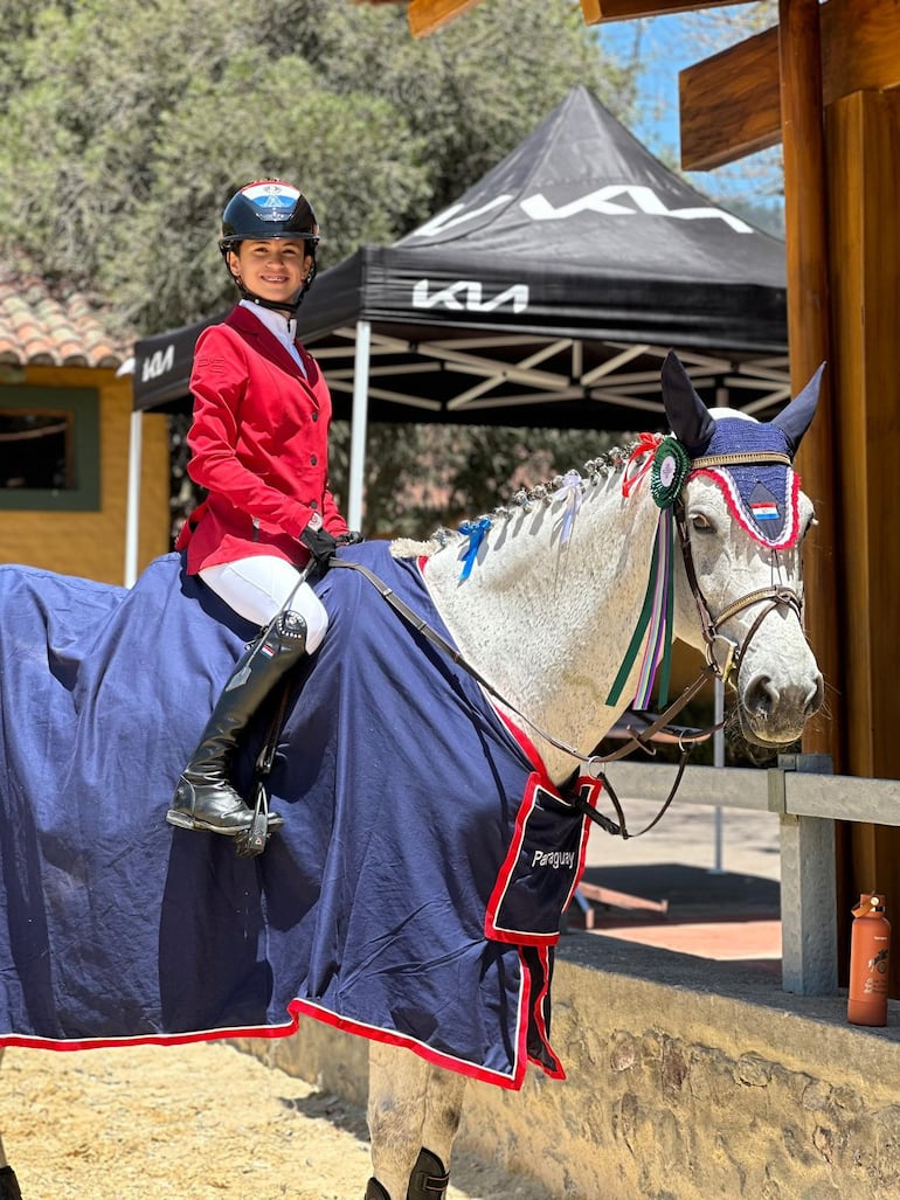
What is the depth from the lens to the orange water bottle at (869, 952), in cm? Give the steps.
Edge pixels: (871, 894), (866, 1026)
Physical size across the view ≈ 31.4 cm
Apparent size = sqrt((871 - 866)^2 + (1026 - 894)^2) = 132 px
Focal length ≈ 1500 px
Depth = focal length * physical size / apparent size = 1500 * 31.4 / 132 = 356.8 cm
